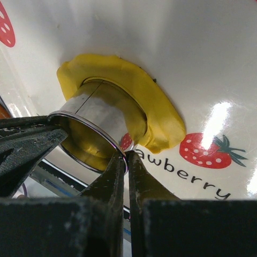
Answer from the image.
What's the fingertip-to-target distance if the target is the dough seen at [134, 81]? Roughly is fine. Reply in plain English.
Close to 5 centimetres.

